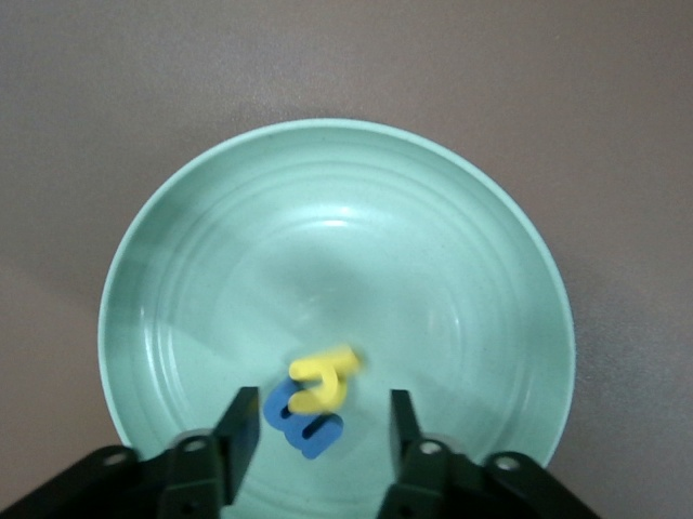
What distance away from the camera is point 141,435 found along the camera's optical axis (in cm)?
19.2

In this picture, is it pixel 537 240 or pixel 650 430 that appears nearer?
pixel 537 240

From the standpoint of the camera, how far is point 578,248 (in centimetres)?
18.5

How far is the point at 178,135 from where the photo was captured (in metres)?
0.19

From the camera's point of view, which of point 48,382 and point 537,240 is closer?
point 537,240

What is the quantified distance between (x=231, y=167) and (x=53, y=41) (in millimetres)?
108

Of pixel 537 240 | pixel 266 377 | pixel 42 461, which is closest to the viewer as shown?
pixel 537 240

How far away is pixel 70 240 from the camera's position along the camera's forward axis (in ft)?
0.67

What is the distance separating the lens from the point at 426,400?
0.20 metres

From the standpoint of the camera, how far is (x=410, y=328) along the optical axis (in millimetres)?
190

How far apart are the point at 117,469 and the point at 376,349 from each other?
11.5 cm

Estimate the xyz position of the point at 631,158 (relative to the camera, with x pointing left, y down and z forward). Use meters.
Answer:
(-0.121, -0.045, 0.178)

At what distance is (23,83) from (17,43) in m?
0.02

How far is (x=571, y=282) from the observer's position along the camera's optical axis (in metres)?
0.19

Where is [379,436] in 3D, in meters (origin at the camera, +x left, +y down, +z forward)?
(-0.014, 0.082, 0.199)

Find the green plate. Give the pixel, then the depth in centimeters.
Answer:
[455, 260], 18.3 centimeters

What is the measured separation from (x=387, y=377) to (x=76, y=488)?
12.8 cm

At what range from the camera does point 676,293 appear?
18.5 cm
